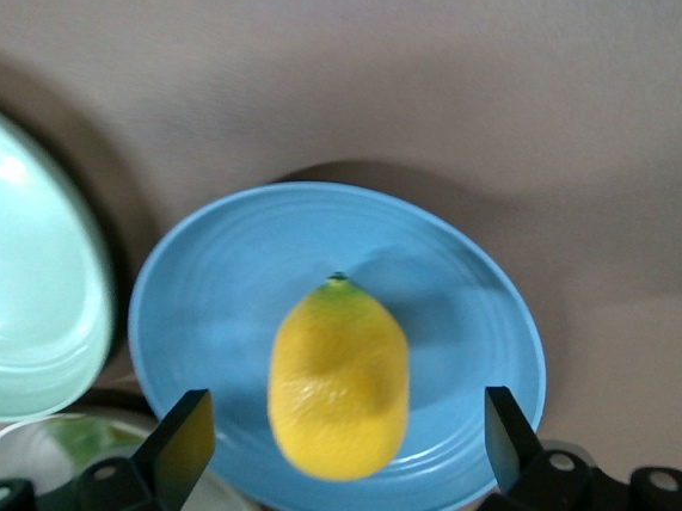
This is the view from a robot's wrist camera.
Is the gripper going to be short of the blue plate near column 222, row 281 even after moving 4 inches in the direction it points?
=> no
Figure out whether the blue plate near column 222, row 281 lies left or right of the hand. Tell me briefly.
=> Looks like left.
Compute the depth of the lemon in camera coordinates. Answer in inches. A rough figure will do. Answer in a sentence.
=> It's roughly 7 inches from the lens.
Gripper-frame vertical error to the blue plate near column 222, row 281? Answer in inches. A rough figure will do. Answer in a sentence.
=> Move 1 inch up.
